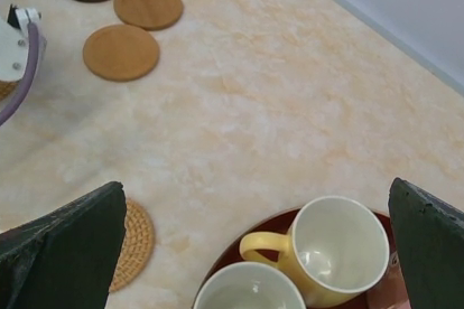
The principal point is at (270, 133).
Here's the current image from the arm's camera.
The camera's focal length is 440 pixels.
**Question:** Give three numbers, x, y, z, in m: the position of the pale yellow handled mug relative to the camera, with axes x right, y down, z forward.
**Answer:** (0.058, 0.110, 0.422)

